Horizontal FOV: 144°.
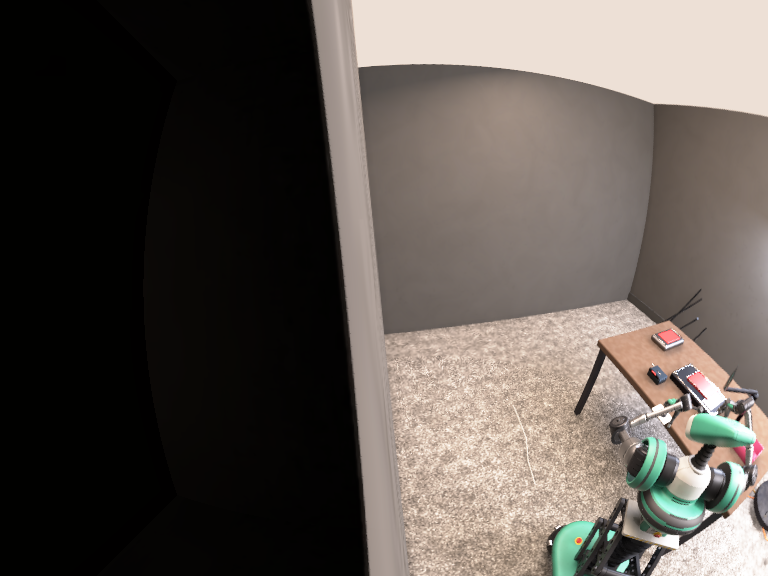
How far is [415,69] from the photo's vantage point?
7.101ft

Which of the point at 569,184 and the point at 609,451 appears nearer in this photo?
the point at 609,451

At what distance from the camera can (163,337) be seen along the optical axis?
70mm

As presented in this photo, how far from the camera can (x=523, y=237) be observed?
292.9 cm

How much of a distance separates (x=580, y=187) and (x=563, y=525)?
3.073m

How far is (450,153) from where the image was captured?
99.49 inches

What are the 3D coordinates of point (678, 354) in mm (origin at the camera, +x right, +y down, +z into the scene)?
(2089, 472, 1419)

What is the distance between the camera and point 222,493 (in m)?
0.080

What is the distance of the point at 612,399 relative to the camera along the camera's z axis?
206.6 centimetres

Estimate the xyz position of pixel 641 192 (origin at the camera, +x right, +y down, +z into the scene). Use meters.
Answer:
(3.180, -1.179, 2.710)

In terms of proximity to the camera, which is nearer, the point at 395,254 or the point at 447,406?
the point at 447,406

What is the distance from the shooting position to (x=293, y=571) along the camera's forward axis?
109 mm

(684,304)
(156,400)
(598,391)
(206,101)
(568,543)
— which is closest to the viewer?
(156,400)

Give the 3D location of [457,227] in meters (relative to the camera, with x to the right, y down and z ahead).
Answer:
(0.707, -0.582, 2.852)

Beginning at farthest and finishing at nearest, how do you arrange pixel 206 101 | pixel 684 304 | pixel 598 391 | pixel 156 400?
pixel 684 304 > pixel 598 391 > pixel 206 101 > pixel 156 400

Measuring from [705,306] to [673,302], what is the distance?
516mm

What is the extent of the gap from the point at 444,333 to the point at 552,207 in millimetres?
1797

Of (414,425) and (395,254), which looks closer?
(414,425)

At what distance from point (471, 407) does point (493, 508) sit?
2.998 feet

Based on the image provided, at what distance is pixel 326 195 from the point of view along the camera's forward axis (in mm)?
416

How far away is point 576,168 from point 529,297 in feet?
5.091

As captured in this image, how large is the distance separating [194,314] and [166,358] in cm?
2.1

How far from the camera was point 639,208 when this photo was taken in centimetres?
280.4
